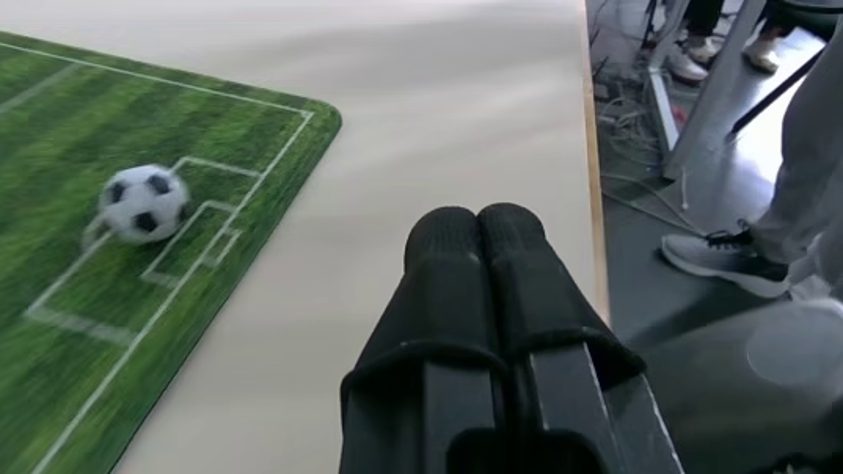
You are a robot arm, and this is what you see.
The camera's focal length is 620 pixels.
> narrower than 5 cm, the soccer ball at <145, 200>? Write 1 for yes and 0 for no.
1
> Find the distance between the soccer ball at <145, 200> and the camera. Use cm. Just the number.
17.1
